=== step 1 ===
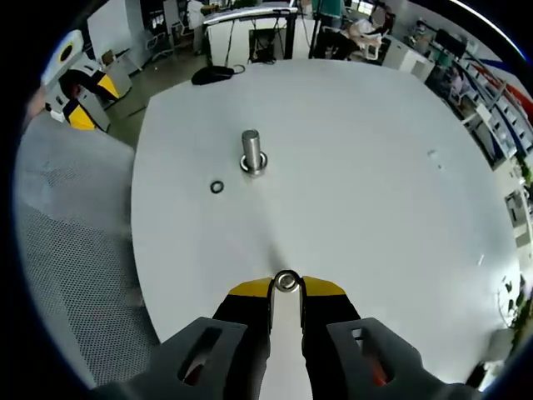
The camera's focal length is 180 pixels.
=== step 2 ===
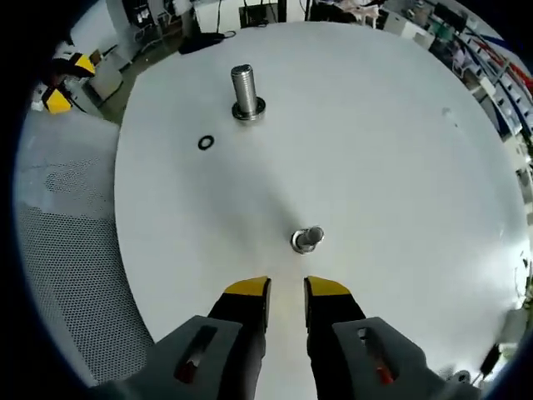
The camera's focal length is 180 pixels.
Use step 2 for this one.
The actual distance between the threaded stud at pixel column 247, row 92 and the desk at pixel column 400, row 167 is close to 7.1 in.
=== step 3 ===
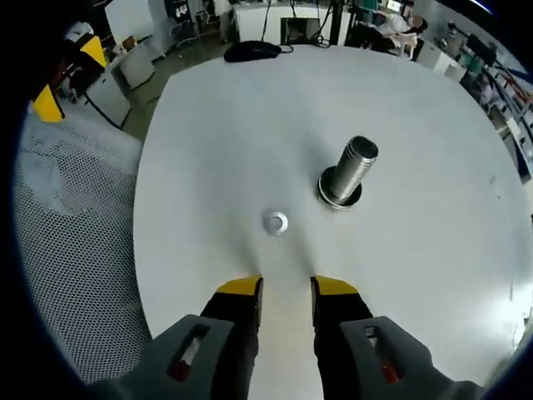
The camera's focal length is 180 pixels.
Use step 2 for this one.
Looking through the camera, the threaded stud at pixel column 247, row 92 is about 5.4 in away.
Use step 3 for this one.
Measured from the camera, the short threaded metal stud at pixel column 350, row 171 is 3.9 in away.
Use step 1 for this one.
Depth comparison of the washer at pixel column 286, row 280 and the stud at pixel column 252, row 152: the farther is the stud.
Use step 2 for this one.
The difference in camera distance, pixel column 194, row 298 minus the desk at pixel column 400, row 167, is -1.5 in.
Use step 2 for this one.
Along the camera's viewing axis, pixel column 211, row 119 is 7.2 in out.
